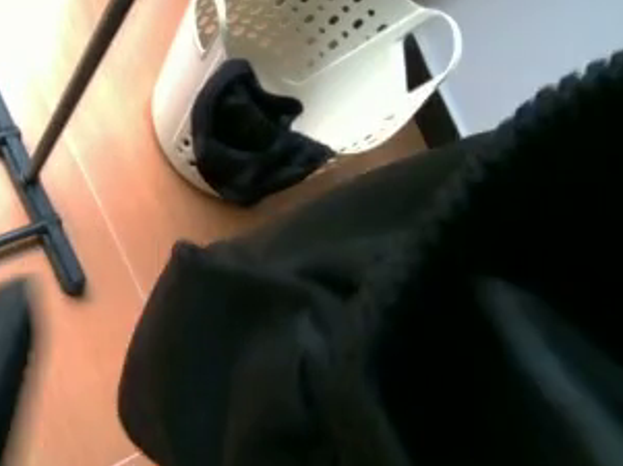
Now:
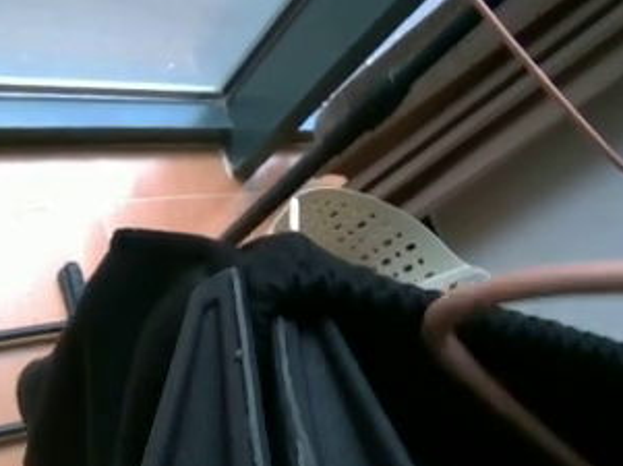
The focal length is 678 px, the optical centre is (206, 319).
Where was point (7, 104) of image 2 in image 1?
out of view
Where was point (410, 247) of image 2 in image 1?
out of view
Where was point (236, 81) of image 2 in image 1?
out of view
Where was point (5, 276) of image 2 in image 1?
out of view
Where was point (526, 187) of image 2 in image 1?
out of view
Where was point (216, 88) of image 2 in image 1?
out of view
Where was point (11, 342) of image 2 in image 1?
out of view
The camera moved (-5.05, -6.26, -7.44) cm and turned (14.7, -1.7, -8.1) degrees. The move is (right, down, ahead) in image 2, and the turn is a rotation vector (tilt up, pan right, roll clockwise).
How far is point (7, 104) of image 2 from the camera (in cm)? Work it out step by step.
In image 1: out of view, so can't triangulate
Estimated depth ≈ 139.9 cm
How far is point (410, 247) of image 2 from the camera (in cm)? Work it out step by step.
In image 1: out of view, so can't triangulate
Estimated depth ≈ 140.6 cm
